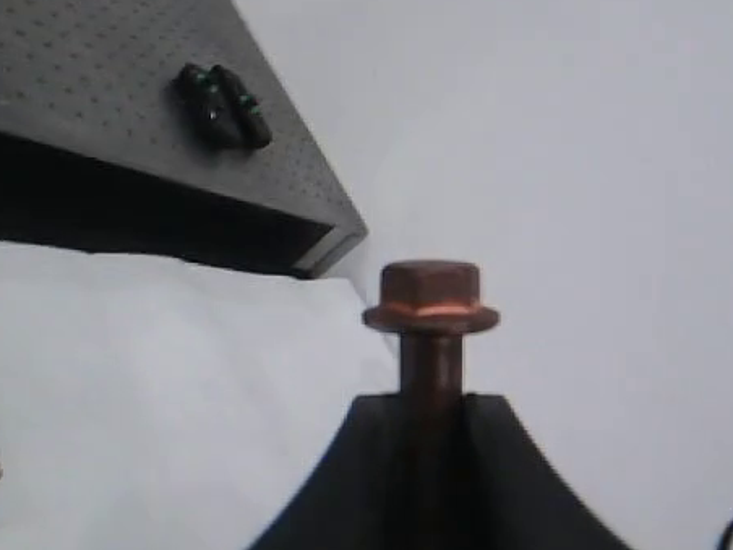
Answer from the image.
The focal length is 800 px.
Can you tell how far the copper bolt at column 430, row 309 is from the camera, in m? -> 0.11 meters
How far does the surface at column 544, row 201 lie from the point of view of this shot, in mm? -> 825 millimeters
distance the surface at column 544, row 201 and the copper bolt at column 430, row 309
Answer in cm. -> 75 centimeters
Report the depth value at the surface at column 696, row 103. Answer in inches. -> 29 inches
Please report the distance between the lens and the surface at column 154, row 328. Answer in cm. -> 62 centimeters
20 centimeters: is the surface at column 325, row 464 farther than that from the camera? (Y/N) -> N
